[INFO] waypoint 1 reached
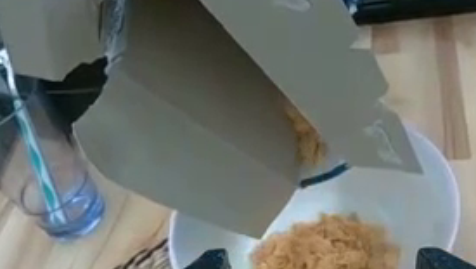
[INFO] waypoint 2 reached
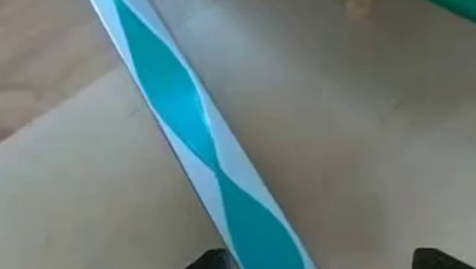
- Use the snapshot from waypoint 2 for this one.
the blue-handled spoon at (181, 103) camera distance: 110 millimeters
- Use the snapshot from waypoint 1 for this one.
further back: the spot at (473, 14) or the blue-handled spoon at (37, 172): the spot at (473, 14)
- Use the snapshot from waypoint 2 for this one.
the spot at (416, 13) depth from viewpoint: 112 millimeters
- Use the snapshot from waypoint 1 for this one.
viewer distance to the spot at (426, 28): 608 millimeters
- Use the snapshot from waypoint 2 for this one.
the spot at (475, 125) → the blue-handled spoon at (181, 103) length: 60 millimeters
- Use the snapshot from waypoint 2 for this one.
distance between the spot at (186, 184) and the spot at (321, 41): 39 millimeters
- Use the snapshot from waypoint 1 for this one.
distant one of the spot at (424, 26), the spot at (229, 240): the spot at (424, 26)
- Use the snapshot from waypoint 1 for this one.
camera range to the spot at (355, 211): 412 millimeters
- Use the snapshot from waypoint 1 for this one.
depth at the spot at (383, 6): 627 millimeters
